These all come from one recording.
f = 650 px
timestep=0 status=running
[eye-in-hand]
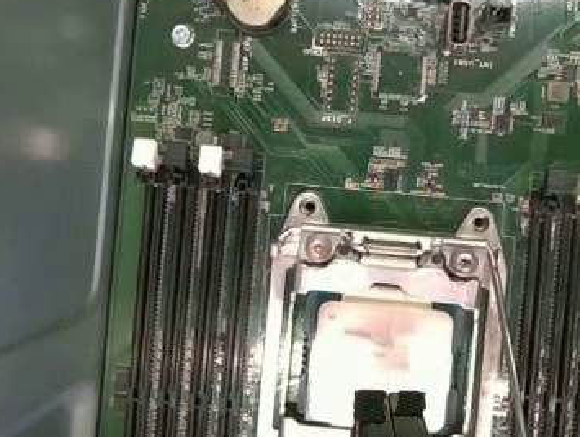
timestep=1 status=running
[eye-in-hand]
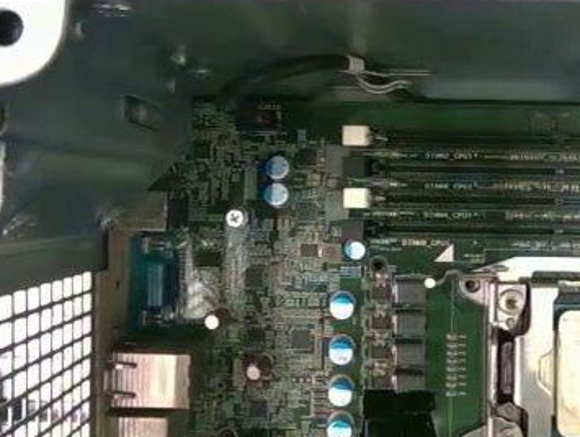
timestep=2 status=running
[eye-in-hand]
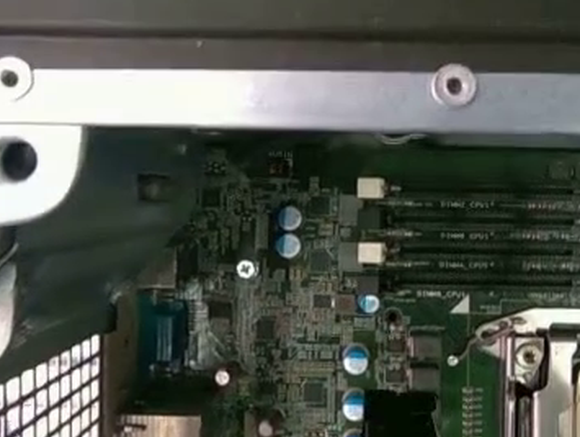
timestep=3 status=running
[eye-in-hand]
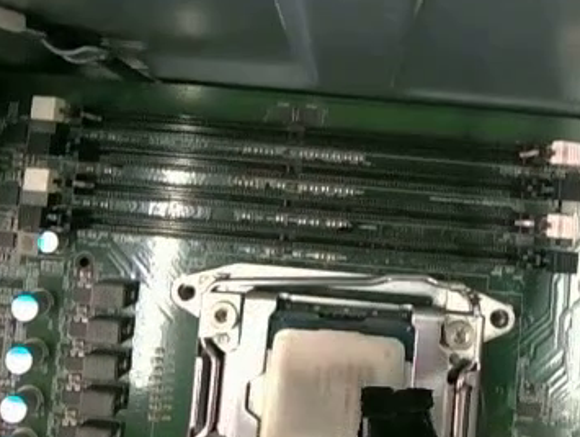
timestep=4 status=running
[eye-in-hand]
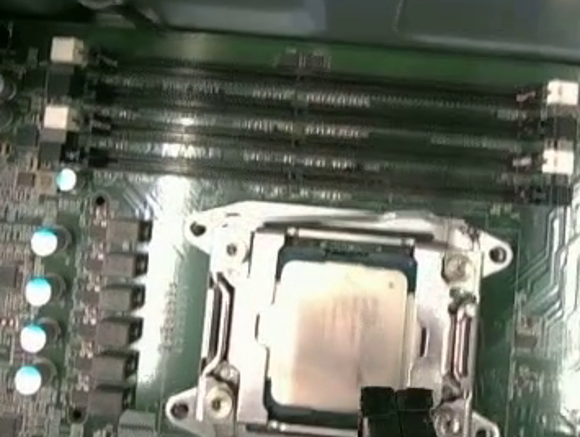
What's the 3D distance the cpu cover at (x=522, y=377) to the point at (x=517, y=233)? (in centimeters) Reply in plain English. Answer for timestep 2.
It's about 4.8 centimeters.
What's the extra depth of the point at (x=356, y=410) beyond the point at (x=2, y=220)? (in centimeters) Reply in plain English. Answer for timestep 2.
I'd say 13.5 centimeters.
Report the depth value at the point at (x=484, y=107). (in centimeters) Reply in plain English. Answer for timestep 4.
19.8 centimeters.
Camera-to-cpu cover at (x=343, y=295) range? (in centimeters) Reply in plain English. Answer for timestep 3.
I'd say 19.4 centimeters.
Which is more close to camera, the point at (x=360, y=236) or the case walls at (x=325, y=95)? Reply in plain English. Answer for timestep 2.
It looks like the case walls at (x=325, y=95) is nearer.
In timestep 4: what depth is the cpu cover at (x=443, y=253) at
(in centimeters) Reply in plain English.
Maybe 19.6 centimeters.
